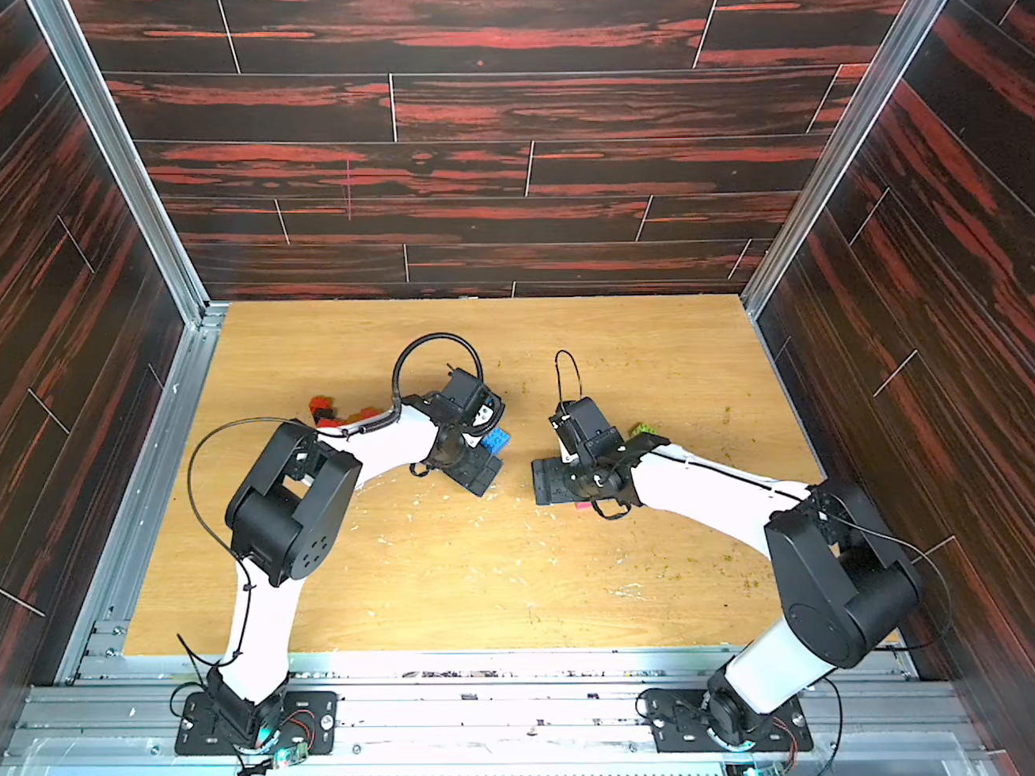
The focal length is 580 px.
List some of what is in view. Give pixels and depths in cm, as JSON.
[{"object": "aluminium front rail", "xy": [407, 719], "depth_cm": 76.4}]
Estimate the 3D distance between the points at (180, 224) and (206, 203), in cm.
7.4
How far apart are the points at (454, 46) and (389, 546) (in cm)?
75.3
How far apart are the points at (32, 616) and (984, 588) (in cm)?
123.1
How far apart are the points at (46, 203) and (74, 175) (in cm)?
8.5
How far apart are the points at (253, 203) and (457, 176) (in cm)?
37.0
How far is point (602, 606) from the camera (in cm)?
85.8
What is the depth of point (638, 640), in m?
0.82
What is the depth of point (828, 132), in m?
0.96
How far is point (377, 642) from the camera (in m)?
0.83
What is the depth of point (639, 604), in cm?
85.2
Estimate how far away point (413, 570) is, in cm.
88.6
